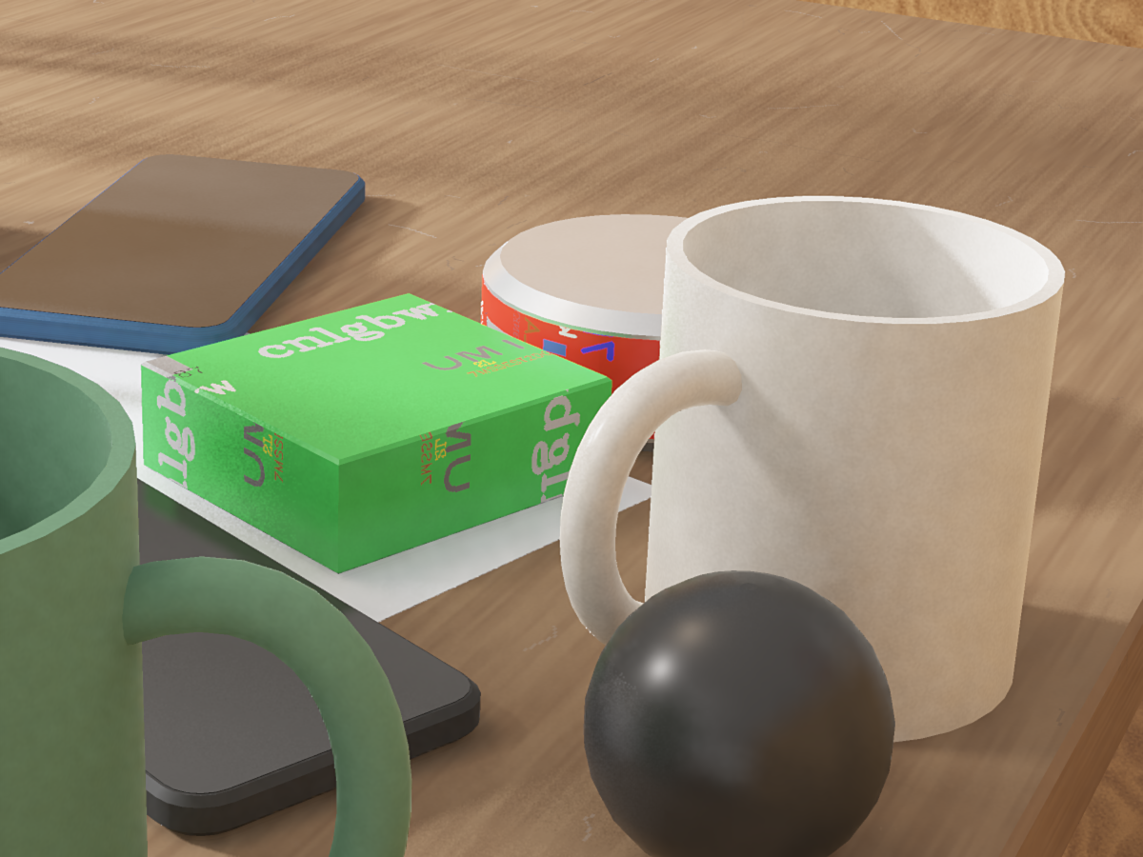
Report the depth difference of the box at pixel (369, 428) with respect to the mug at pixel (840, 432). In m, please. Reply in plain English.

by 0.086 metres

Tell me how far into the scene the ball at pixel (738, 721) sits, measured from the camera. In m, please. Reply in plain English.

That's 0.380 metres.

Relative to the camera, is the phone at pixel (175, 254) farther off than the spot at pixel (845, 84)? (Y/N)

N.

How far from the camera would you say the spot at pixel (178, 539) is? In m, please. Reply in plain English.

Depth: 0.503 metres.

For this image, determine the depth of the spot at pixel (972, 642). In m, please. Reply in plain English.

Looks like 0.455 metres.

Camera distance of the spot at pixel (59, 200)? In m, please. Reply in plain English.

About 0.740 metres from the camera.

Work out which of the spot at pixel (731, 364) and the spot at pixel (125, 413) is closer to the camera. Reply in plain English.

The spot at pixel (125, 413) is the nearer one.

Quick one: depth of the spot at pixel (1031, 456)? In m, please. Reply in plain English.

Somewhere near 0.451 metres.

